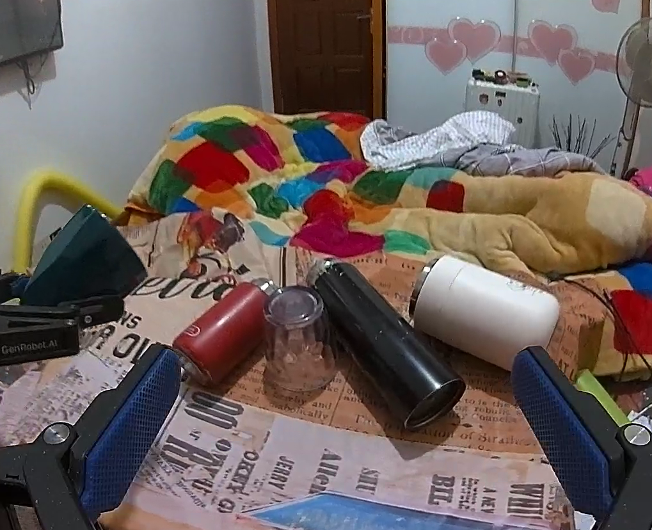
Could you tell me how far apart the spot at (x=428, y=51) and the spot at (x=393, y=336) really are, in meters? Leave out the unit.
2.025
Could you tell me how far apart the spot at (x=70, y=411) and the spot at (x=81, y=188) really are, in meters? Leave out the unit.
1.287
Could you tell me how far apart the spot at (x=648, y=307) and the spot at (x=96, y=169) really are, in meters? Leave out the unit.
1.883
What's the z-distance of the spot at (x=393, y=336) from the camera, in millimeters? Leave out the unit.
340
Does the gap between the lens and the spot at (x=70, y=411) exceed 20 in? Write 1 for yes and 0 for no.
0
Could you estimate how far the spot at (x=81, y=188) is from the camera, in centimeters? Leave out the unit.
133.9
